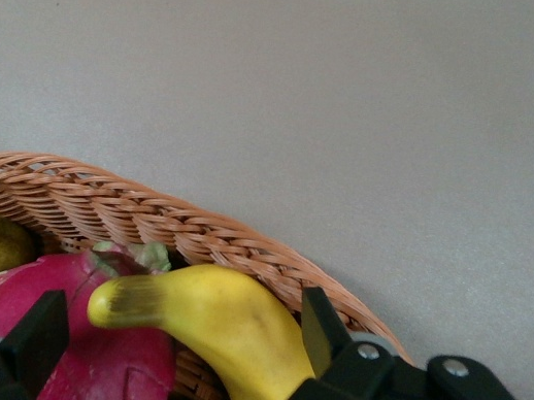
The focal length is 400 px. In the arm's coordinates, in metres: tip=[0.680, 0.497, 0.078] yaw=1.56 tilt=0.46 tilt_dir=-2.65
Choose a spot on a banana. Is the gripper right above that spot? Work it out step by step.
Banana: pixel (210, 306)
Spot straight below the gripper: (185, 299)
Gap right in the picture ≈ 0.011 m
Gap up in the picture ≈ -0.003 m
Picture right, in the arm's axes = (cos(yaw), sin(yaw)) = (cos(1.56), sin(1.56)) = (0.011, 1.000)
Picture up, in the arm's axes = (-sin(yaw), cos(yaw)) = (-1.000, 0.011)
Move = gap right * picture right + gap up * picture up = 0.011 * (0.011, 1.000) + (-0.003) * (-1.000, 0.011) = (0.003, 0.011) m
Target = tip + move = (0.680, 0.497) + (0.003, 0.011) = (0.683, 0.508) m
Length of the move = sqrt(0.003^2 + 0.011^2) = 0.011 m
Lined up (within 0.02 m)? 0.011 < 0.02, so yes
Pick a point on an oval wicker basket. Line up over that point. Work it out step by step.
Oval wicker basket: pixel (75, 203)
Spot straight below the gripper: (185, 299)
Gap right in the picture ≈ -0.069 m
Gap up in the picture ≈ 0.047 m
Picture right, in the arm's axes = (cos(yaw), sin(yaw)) = (cos(1.56), sin(1.56)) = (0.011, 1.000)
Picture up, in the arm's axes = (-sin(yaw), cos(yaw)) = (-1.000, 0.011)
Move = gap right * picture right + gap up * picture up = -0.069 * (0.011, 1.000) + 0.047 * (-1.000, 0.011) = (-0.048, -0.068) m
Target = tip + move = (0.680, 0.497) + (-0.048, -0.068) = (0.632, 0.429) m
Length of the move = sqrt((-0.048)^2 + (-0.068)^2) = 0.083 m
Lined up before moving (within 0.02 m)? 0.083 >= 0.02, so no
